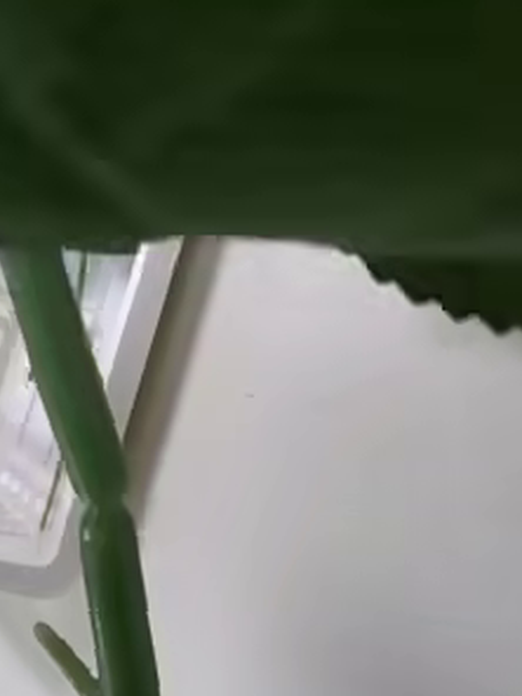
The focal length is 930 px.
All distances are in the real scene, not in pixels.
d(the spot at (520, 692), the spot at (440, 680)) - 1.3 in.
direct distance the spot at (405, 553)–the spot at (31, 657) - 13.1 in.
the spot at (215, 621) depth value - 17.9 in.
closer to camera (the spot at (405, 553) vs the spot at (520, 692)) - The spot at (520, 692).
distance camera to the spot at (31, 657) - 23.7 in.
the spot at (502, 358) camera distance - 14.1 in.
